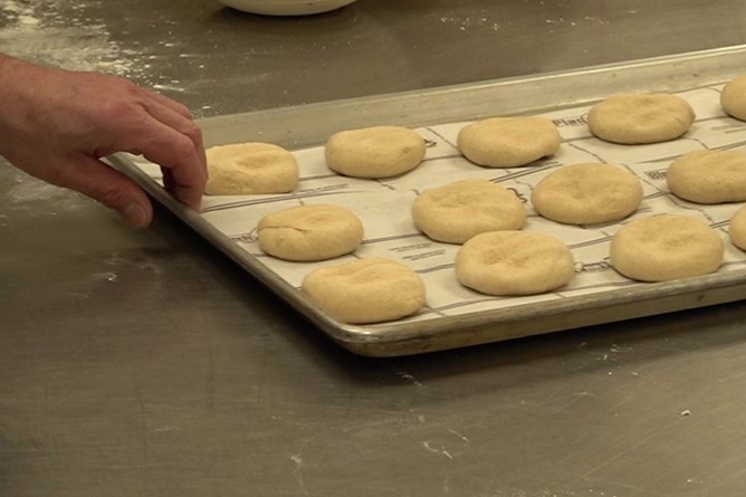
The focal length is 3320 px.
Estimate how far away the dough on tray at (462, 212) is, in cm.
259.2
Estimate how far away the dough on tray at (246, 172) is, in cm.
263.5
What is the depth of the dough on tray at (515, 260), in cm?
250.6
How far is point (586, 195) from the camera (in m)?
2.613
